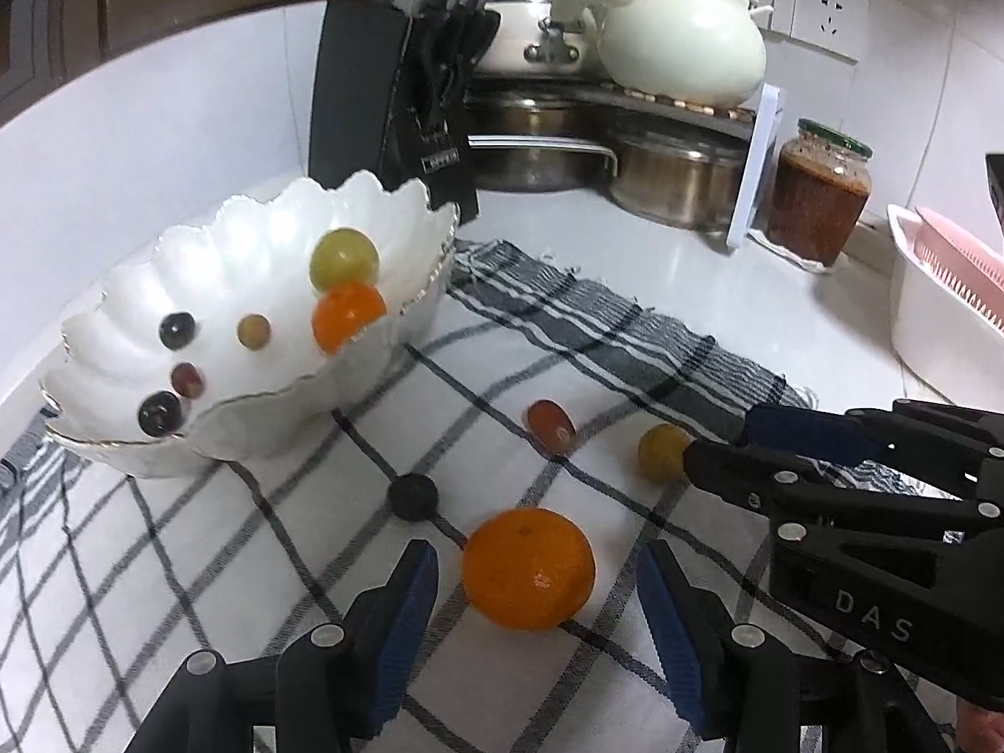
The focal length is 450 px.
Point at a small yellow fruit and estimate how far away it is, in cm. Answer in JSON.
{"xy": [662, 451], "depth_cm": 19.5}
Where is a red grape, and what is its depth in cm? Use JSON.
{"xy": [550, 421], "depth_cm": 21.3}
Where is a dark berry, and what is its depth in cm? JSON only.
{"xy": [412, 497], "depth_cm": 18.2}
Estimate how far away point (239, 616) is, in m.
0.150
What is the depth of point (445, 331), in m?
0.271
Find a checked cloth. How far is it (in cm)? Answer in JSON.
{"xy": [174, 597], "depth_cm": 14.9}
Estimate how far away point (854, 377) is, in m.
0.271
